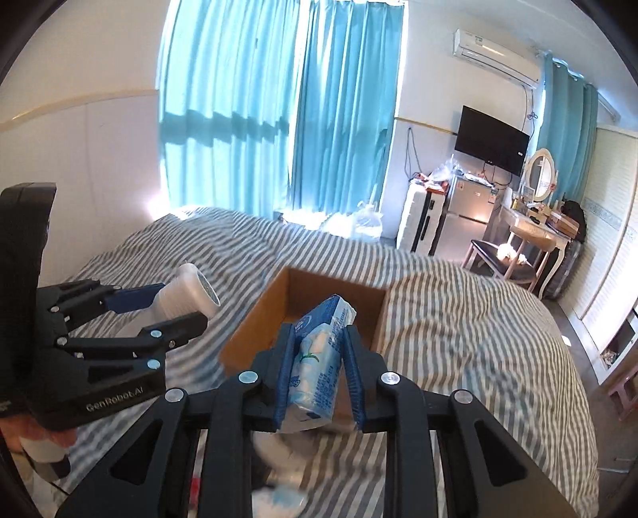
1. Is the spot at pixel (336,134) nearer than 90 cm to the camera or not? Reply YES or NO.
NO
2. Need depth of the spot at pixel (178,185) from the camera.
1.065 m
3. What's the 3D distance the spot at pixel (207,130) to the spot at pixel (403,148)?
1.643 m
